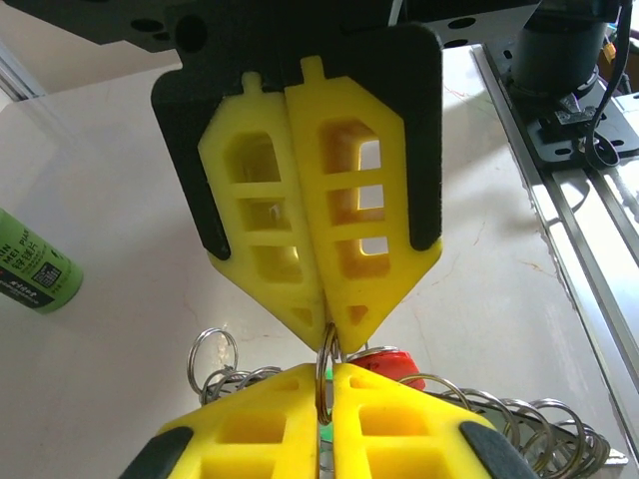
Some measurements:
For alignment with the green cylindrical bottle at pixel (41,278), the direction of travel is left.
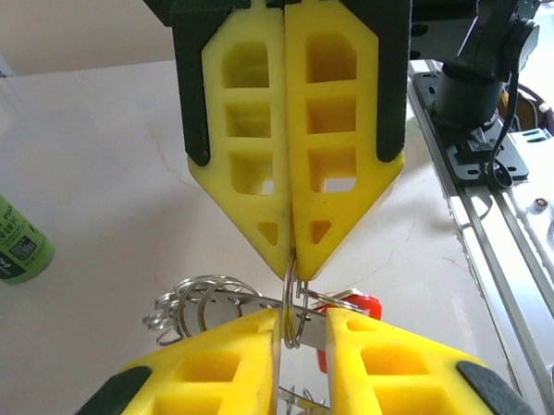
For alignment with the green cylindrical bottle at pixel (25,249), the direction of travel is left.
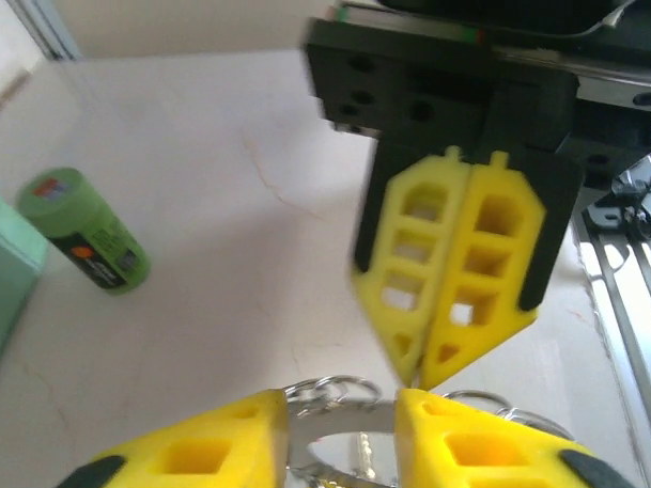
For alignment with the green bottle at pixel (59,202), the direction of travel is left.
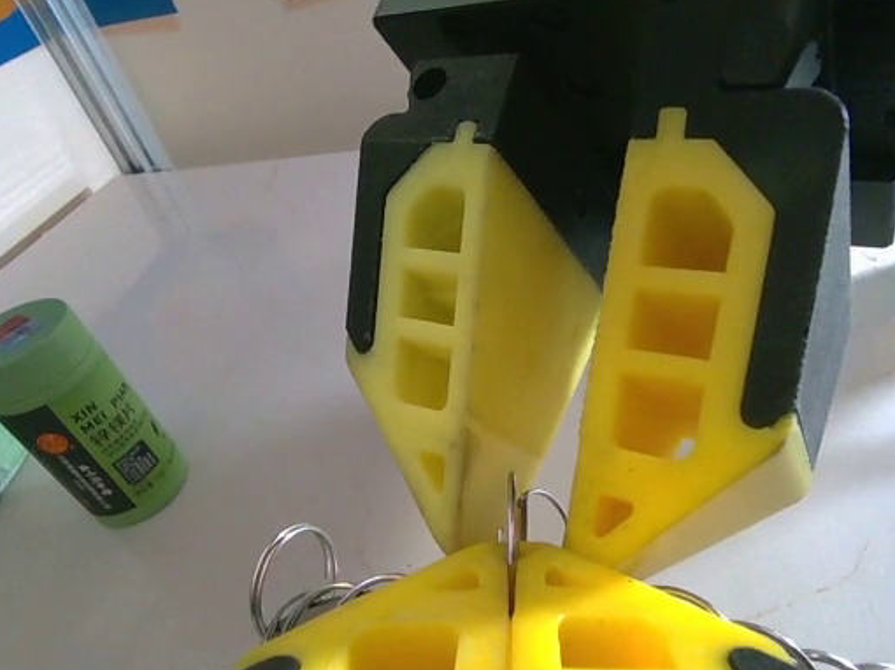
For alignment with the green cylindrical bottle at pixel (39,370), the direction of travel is left.
